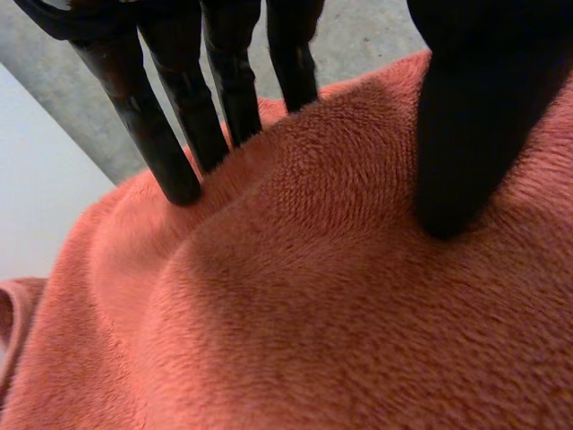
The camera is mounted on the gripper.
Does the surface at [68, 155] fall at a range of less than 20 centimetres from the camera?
nope
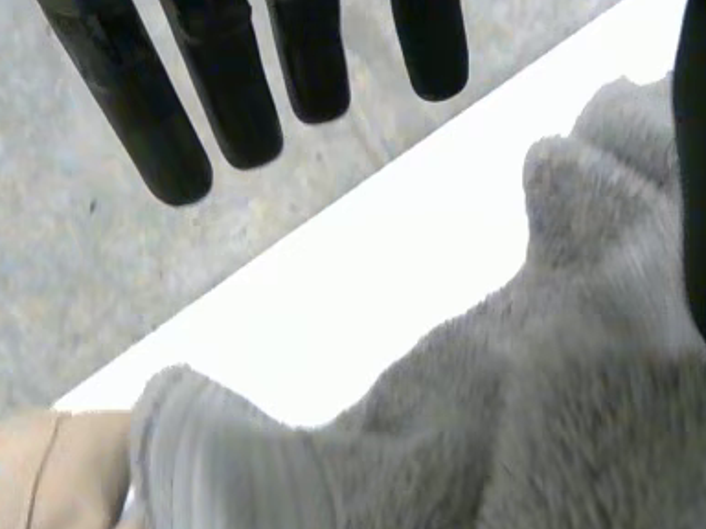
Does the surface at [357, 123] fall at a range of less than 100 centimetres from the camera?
yep
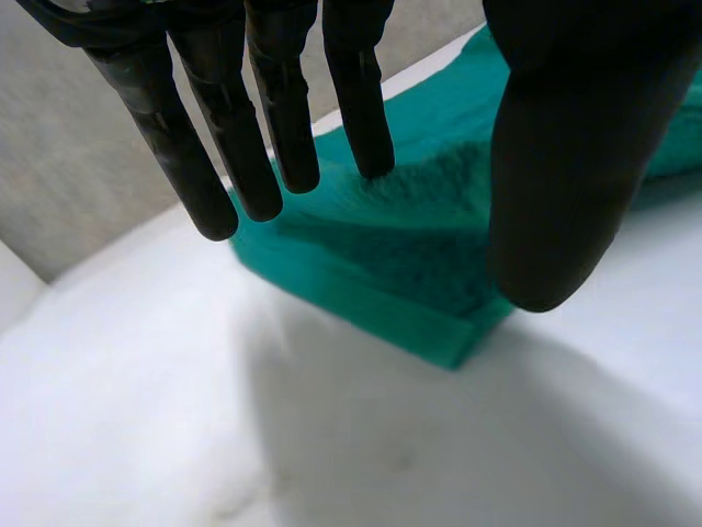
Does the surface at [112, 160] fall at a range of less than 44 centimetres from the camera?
nope
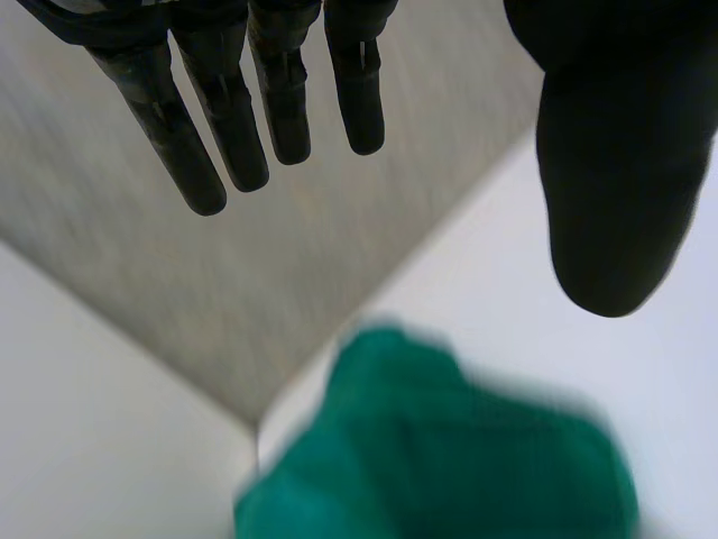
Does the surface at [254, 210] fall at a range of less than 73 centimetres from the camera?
yep
